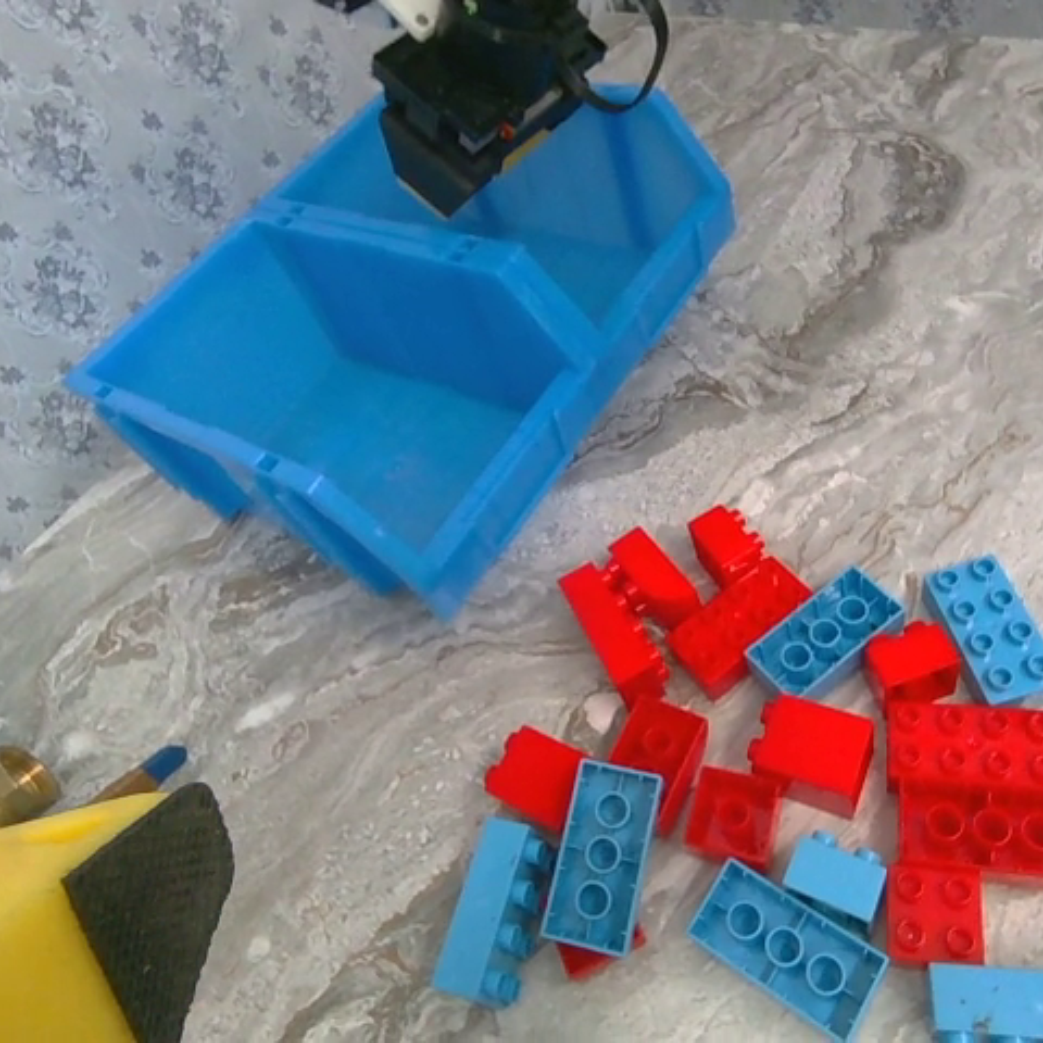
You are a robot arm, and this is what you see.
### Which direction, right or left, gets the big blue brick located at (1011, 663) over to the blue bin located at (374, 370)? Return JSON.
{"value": "left"}

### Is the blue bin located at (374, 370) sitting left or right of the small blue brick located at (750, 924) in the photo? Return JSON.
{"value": "left"}

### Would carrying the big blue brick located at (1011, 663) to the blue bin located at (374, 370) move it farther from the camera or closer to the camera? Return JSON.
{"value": "farther"}

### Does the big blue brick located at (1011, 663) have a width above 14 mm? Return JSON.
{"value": true}

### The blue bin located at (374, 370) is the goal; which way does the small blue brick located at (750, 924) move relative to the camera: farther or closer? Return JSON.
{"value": "farther"}

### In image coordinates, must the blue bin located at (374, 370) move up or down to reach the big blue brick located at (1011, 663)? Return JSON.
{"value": "down"}

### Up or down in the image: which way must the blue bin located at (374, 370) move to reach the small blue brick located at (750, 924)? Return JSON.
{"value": "down"}

